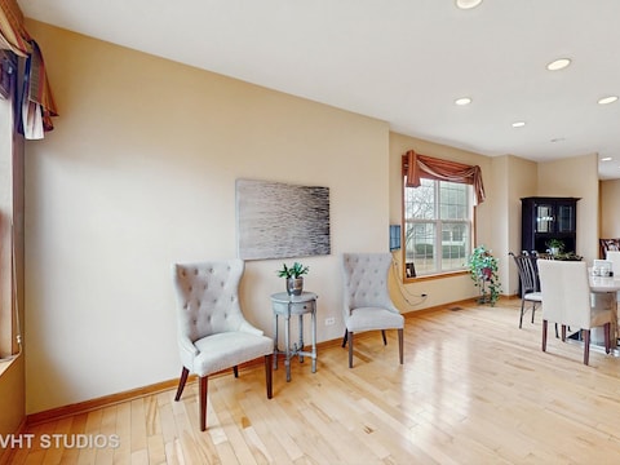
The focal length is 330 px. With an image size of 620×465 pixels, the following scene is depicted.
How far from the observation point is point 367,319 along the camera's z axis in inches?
118

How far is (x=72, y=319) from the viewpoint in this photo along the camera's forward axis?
245 centimetres

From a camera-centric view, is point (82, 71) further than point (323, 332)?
No

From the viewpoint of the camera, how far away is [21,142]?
2.31 meters

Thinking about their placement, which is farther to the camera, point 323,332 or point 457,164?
point 457,164

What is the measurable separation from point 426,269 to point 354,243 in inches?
71.1

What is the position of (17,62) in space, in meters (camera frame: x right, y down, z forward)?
(-1.70, -1.00, 2.16)

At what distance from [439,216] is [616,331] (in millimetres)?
2584

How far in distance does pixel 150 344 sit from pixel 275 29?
245cm

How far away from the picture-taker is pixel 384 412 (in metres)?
2.21

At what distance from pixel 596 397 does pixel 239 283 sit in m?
2.92

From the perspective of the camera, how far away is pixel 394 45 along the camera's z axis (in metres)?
2.32

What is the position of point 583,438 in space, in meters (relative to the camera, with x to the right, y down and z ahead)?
(1.64, 1.23, 1.78)

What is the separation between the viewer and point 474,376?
2.64 meters

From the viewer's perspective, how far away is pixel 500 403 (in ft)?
7.25

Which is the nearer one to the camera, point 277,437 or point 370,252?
point 277,437

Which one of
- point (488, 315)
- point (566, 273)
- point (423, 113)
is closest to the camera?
point (566, 273)

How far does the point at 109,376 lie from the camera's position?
2547 mm

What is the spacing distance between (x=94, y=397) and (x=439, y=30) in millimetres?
3457

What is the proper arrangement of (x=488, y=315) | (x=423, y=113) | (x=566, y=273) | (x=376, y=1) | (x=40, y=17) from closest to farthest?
1. (x=376, y=1)
2. (x=40, y=17)
3. (x=566, y=273)
4. (x=423, y=113)
5. (x=488, y=315)

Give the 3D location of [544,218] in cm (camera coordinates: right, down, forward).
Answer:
(410, -24, 526)

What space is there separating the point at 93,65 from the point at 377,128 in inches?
106

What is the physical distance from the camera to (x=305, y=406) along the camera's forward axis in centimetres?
237
